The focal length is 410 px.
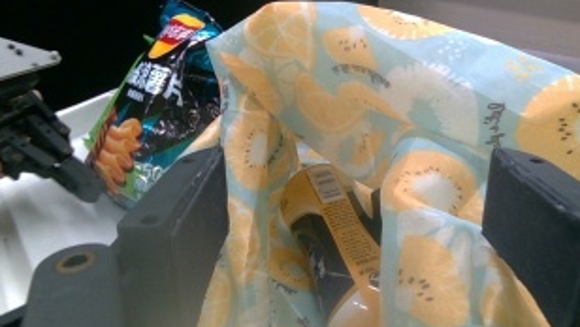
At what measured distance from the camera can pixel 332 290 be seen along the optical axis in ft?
0.777

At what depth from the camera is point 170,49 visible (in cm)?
33.1

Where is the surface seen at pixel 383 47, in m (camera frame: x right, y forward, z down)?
(0.040, 0.170, -0.049)

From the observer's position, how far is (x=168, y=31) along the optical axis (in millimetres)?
340

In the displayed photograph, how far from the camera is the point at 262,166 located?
0.754 feet

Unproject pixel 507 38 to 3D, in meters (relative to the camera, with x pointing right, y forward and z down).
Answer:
(0.791, 1.414, -0.456)

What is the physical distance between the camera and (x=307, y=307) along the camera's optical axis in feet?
0.849

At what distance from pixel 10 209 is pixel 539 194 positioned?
19.46 inches

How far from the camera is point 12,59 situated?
1.076ft

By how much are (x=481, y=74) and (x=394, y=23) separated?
1.84 inches

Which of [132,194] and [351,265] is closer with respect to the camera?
[351,265]

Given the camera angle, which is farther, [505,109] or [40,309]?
[505,109]

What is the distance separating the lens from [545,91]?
0.425 feet

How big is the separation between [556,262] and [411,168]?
3.10 inches

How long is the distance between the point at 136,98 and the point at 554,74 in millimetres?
297

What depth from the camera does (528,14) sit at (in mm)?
1313

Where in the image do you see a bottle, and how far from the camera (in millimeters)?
[341,252], 246 millimeters

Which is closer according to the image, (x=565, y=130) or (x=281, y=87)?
(x=565, y=130)
